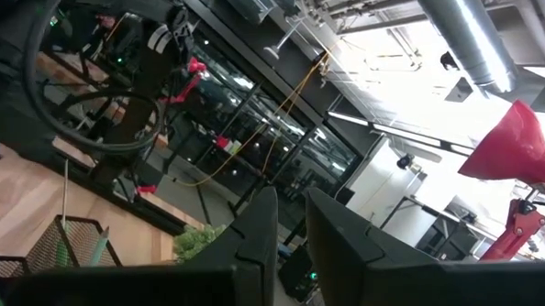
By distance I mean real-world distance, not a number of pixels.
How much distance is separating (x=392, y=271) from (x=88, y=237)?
39.7 cm

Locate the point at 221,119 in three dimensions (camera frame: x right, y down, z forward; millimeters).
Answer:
(-754, -496, 4419)

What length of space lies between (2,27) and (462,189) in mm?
4951

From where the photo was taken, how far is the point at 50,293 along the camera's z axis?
0.034 meters

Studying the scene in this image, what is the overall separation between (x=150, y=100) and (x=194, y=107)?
12.584ft

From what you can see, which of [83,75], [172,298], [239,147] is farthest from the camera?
[239,147]

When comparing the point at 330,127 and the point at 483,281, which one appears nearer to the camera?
the point at 483,281

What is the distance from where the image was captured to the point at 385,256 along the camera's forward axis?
0.062m

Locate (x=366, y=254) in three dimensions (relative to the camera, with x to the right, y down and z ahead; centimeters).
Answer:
(2.0, 2.2, 6.4)

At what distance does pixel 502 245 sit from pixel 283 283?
348.2 cm

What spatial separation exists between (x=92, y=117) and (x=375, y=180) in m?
4.177

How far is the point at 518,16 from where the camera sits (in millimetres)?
2174

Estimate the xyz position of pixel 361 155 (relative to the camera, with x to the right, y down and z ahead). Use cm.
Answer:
(148.8, 3.7, 505.1)

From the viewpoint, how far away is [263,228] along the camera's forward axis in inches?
2.89

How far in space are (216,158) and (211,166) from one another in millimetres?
145

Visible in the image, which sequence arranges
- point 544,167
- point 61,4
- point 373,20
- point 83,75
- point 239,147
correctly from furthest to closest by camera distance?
point 239,147 > point 373,20 > point 83,75 > point 544,167 > point 61,4

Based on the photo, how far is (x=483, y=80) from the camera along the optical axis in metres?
2.254

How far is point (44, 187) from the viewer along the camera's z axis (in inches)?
21.74

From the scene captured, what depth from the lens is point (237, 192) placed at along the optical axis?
4.562 metres

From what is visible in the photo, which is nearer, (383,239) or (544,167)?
(383,239)

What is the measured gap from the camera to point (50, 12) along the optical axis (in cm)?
24.7

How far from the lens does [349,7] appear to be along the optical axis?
3.473 meters

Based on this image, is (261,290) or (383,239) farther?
(383,239)
